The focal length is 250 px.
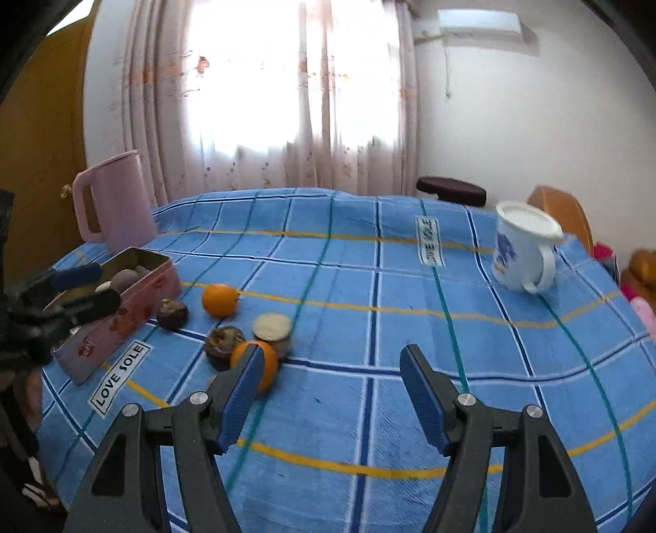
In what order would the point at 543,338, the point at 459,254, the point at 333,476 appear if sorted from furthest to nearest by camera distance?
the point at 459,254 → the point at 543,338 → the point at 333,476

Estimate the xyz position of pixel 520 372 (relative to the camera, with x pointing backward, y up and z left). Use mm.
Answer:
(-166, -80, -168)

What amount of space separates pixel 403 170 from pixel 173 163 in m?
1.923

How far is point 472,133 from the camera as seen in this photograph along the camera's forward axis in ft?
5.708

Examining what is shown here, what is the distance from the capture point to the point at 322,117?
4.290 ft

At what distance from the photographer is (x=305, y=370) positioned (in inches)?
7.50

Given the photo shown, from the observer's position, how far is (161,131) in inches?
30.25

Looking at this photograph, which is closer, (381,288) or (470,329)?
(470,329)

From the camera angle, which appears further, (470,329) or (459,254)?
(459,254)

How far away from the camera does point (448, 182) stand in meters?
1.868

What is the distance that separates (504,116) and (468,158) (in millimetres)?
590

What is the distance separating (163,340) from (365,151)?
188.3cm

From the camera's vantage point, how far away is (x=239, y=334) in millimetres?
201

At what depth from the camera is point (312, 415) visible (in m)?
0.155

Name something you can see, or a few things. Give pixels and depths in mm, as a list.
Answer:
- tin (135,262): 323 mm
- blue checked tablecloth (368,265): 324 mm

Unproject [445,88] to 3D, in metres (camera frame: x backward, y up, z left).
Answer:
(-1.665, 1.838, -1.090)

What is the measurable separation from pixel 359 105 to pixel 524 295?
180.2 centimetres

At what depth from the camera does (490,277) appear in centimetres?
29.8
